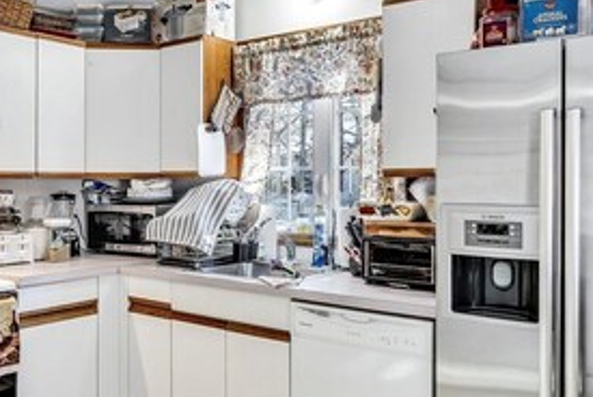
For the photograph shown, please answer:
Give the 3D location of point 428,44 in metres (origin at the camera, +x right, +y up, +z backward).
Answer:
(0.53, 0.65, -2.67)

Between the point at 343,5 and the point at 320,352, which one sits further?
the point at 343,5

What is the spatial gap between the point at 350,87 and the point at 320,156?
0.41m

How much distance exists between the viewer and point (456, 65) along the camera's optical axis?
2251 millimetres

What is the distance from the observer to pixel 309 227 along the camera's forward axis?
342 cm

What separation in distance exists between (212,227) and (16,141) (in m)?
1.14

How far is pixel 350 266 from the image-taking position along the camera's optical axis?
3.07 metres

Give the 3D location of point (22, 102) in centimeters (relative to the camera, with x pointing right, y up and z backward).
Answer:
(-147, 51, -316)

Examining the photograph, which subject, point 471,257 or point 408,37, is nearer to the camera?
point 471,257

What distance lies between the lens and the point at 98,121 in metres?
3.51

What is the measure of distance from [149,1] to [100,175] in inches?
45.7

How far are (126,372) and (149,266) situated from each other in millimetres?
582

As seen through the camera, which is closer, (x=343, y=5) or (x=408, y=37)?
(x=408, y=37)

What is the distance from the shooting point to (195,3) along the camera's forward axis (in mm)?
3467

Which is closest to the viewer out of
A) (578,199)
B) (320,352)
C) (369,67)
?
(578,199)

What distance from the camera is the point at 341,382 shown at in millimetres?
2530

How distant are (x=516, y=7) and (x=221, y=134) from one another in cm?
175

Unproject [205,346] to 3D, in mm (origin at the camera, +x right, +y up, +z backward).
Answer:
(-448, -704, -2963)

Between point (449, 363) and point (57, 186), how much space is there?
2536 millimetres

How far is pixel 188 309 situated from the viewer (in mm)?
3024

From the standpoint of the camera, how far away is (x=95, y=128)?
11.5 feet

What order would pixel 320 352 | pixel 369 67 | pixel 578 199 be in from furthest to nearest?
pixel 369 67, pixel 320 352, pixel 578 199

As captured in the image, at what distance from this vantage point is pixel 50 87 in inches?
130
